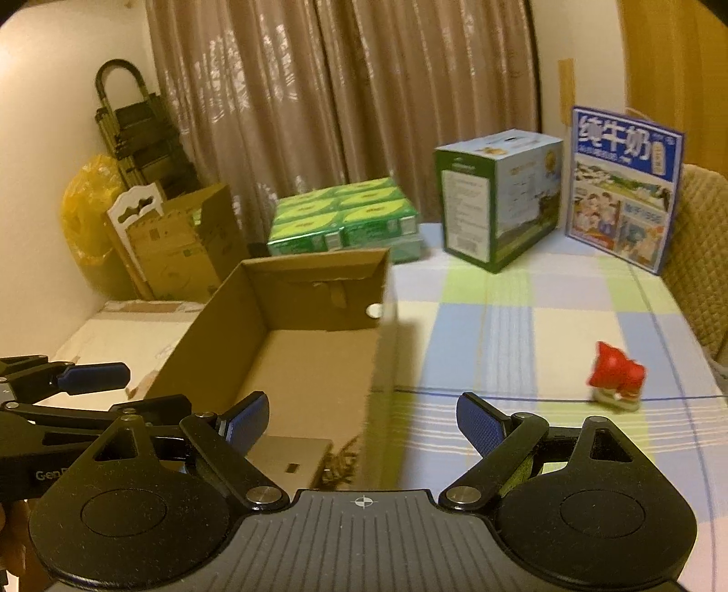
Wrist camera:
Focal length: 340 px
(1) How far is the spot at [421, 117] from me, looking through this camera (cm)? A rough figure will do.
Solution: 130 cm.
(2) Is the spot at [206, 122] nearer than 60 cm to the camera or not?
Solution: No.
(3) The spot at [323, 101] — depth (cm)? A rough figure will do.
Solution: 130 cm.
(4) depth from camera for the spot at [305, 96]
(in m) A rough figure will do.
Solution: 1.32 m.
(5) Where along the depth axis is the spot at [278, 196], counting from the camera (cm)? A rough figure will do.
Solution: 170 cm.
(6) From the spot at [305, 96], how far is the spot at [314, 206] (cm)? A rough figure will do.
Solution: 104 cm.
